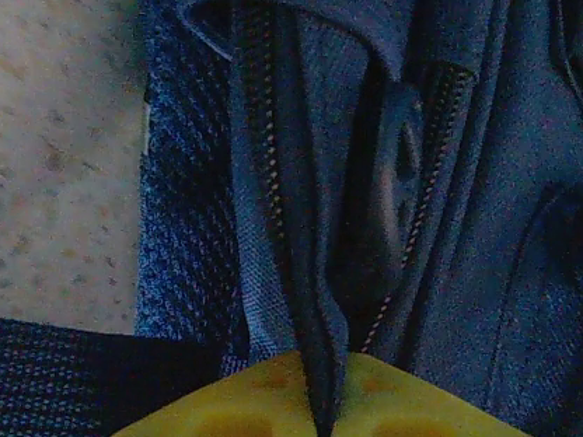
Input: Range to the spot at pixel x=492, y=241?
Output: approx. 5.0 in
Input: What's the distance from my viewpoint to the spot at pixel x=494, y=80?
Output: approx. 4.7 in
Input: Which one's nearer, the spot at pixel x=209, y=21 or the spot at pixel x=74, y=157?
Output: the spot at pixel x=209, y=21
